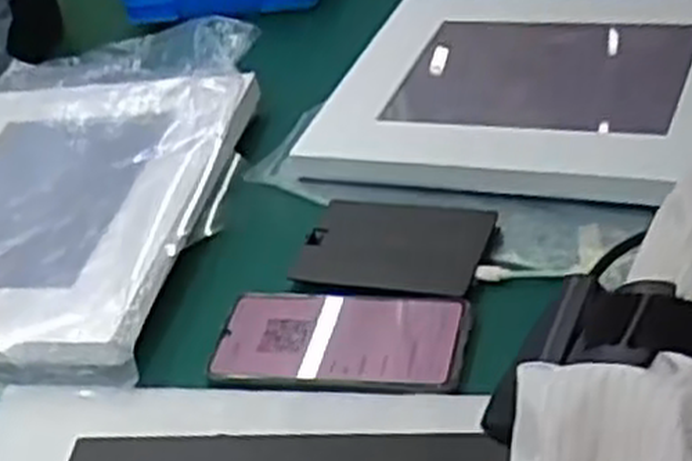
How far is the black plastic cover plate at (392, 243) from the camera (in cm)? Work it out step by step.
Edge pixels: (304, 242), (483, 255)
Real size ≈ 11.5 cm
Size in the image = sqrt((483 - 304)^2 + (255 - 242)^2) = 179 px
Focal length ≈ 1000 px
Distance from the camera = focal length * real size / size in the image = 1000 * 11.5 / 179 = 64.2 cm
